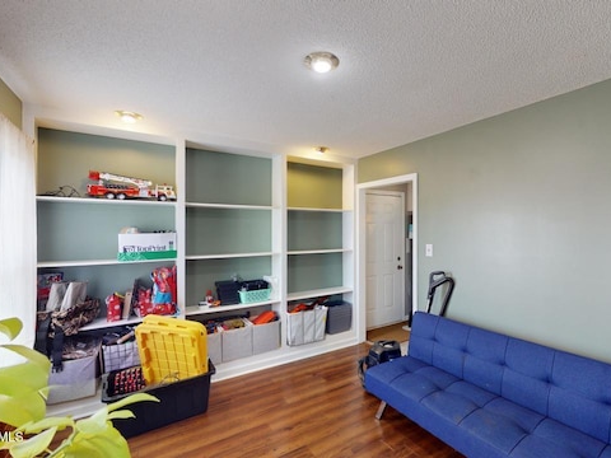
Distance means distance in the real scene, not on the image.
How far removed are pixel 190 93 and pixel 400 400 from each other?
8.35 feet

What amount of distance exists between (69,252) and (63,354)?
0.83 metres

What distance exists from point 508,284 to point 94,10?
2.98m

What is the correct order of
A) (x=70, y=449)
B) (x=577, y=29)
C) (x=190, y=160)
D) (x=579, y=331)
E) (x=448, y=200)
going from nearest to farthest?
(x=70, y=449)
(x=577, y=29)
(x=579, y=331)
(x=448, y=200)
(x=190, y=160)

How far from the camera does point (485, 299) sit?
95.0 inches

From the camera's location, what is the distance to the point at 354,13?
131 centimetres

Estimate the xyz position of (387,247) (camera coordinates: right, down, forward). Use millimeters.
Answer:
(1266, 280, 4498)

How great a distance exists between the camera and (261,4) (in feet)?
4.22

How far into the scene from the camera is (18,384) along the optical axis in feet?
1.55

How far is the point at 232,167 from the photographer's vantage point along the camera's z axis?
3498mm

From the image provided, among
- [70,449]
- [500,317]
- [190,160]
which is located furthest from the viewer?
[190,160]

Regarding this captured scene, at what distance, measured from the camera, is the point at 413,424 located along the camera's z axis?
2247 mm

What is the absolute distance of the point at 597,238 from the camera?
1769 millimetres

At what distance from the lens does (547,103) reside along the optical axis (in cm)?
201

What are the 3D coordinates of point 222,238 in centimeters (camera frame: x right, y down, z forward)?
(-89, 11, 345)

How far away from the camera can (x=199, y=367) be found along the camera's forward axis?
8.16ft

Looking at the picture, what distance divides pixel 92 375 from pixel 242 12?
109 inches

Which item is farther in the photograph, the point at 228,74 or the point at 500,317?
the point at 500,317

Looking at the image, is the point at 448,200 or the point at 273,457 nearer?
the point at 273,457

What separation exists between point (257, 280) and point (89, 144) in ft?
6.60

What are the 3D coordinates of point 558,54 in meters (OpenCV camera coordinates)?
(1.35, -0.93, 1.50)

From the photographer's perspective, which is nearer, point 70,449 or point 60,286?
point 70,449

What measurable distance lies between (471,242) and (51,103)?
11.5ft
